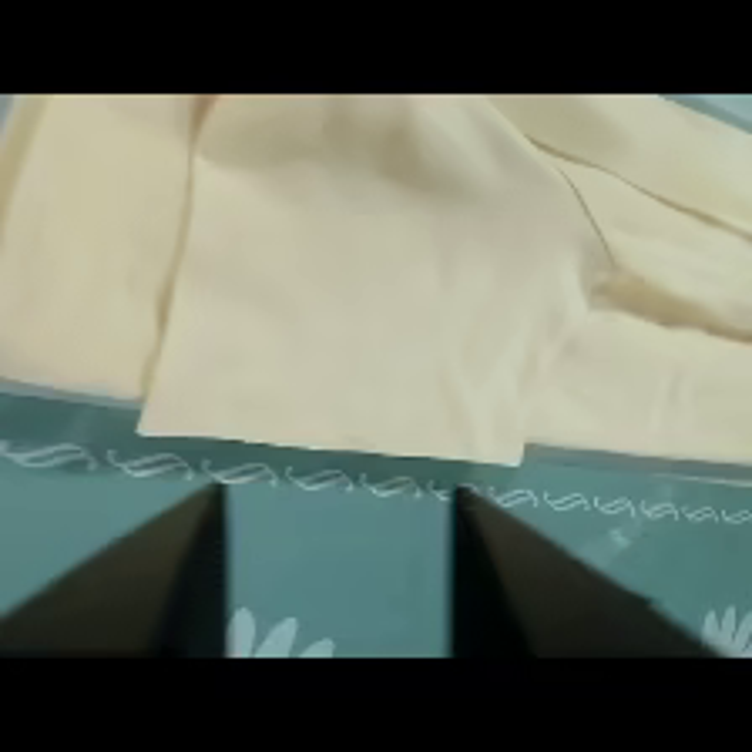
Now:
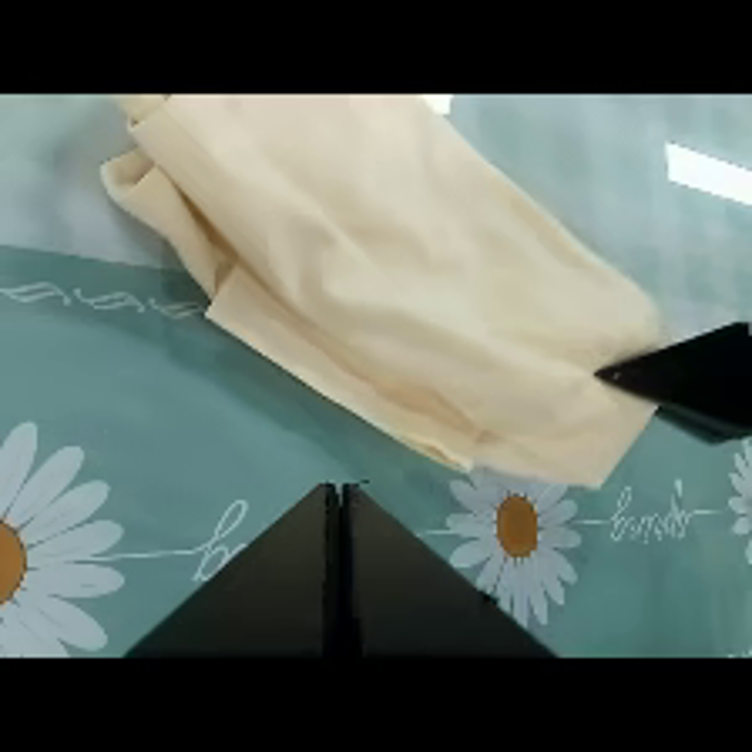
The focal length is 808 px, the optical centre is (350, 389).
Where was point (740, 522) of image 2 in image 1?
out of view
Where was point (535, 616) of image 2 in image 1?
out of view
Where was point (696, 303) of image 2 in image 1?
out of view
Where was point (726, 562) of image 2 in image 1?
out of view
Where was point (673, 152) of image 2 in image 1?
out of view
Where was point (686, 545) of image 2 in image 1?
out of view
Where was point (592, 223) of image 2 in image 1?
out of view
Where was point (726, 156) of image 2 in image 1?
out of view
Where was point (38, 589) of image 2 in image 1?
out of view
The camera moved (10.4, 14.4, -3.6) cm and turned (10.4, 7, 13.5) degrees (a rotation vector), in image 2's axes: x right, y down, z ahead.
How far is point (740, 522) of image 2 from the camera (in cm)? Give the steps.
In image 1: out of view, so can't triangulate
Depth ≈ 66.6 cm
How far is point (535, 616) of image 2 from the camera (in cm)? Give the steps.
In image 1: out of view, so can't triangulate
Depth ≈ 50.0 cm
